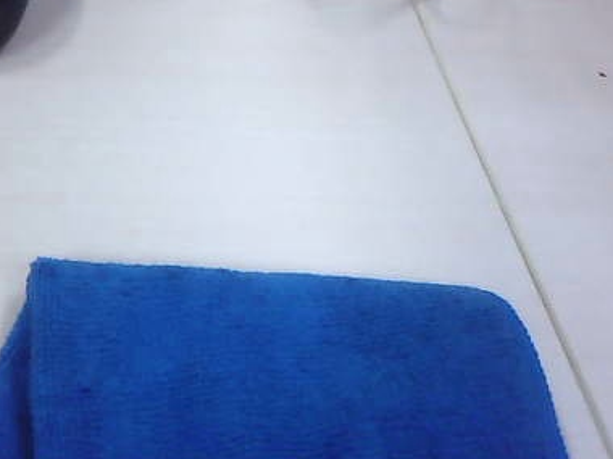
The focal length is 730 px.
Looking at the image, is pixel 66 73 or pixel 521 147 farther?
pixel 521 147

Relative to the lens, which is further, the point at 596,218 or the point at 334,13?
the point at 334,13

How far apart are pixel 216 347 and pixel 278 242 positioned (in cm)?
6.5

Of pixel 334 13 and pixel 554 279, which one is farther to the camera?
pixel 334 13

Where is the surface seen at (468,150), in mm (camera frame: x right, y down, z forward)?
(74, -36, 337)

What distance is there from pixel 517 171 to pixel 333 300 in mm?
138

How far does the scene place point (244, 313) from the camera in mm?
229

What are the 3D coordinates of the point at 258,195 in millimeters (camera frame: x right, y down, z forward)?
(-19, -13, 286)

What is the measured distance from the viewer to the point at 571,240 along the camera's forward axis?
0.319 meters

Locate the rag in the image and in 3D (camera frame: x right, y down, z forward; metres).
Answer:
[276,416], at (-0.009, 0.053, 0.212)

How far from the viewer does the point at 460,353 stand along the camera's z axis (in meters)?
0.238

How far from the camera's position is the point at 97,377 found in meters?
0.204

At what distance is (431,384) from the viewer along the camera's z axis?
0.230 meters

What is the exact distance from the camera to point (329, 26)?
370 mm

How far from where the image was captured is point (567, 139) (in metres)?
0.362

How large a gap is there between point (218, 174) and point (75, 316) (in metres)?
0.094

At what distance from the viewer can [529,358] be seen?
0.242m

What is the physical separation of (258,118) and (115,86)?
0.062m
